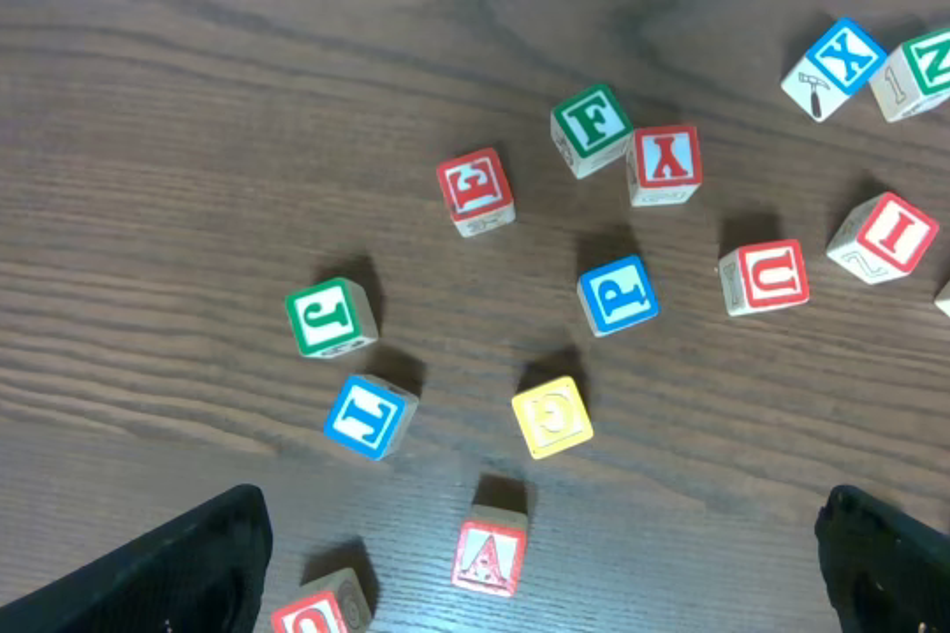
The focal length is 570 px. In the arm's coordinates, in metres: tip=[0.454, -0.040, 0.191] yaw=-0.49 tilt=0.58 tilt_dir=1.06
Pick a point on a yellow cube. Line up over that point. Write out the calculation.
Yellow cube: pixel (548, 405)
Going straight down, the gripper lands at: (531, 435)
Error right in the picture: about 0.007 m
Error up in the picture: about 0.014 m
Picture right, in the arm's axes = (cos(yaw), sin(yaw)) = (cos(-0.49), sin(-0.49)) = (0.882, -0.471)
Picture up, in the arm's axes = (-sin(yaw), cos(yaw)) = (0.471, 0.882)
Move = error right * picture right + error up * picture up = 0.007 * (0.882, -0.471) + 0.014 * (0.471, 0.882) = (0.013, 0.009) m
Target = tip + move = (0.454, -0.040) + (0.013, 0.009) = (0.467, -0.031) m
Distance to move = sqrt(0.013^2 + 0.009^2) = 0.016 m
Lined up before the move (within 0.02 m)? 0.016 < 0.02, so yes
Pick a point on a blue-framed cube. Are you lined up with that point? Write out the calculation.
Blue-framed cube: pixel (614, 287)
Going straight down, the gripper lands at: (531, 435)
Error right in the picture: about 0.038 m
Error up in the picture: about 0.068 m
Picture right, in the arm's axes = (cos(yaw), sin(yaw)) = (cos(-0.49), sin(-0.49)) = (0.882, -0.471)
Picture up, in the arm's axes = (-sin(yaw), cos(yaw)) = (0.471, 0.882)
Move = error right * picture right + error up * picture up = 0.038 * (0.882, -0.471) + 0.068 * (0.471, 0.882) = (0.066, 0.042) m
Target = tip + move = (0.454, -0.040) + (0.066, 0.042) = (0.520, 0.002) m
Distance to move = sqrt(0.066^2 + 0.042^2) = 0.078 m
Lined up (within 0.02 m)? 0.078 >= 0.02, so no
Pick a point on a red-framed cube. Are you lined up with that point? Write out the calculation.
Red-framed cube: pixel (470, 174)
Going straight down, the gripper lands at: (531, 435)
Error right in the picture: about -0.030 m
Error up in the picture: about 0.121 m
Picture right, in the arm's axes = (cos(yaw), sin(yaw)) = (cos(-0.49), sin(-0.49)) = (0.882, -0.471)
Picture up, in the arm's axes = (-sin(yaw), cos(yaw)) = (0.471, 0.882)
Move = error right * picture right + error up * picture up = -0.030 * (0.882, -0.471) + 0.121 * (0.471, 0.882) = (0.031, 0.121) m
Target = tip + move = (0.454, -0.040) + (0.031, 0.121) = (0.485, 0.081) m
Distance to move = sqrt(0.031^2 + 0.121^2) = 0.125 m
Lined up (within 0.02 m)? 0.125 >= 0.02, so no
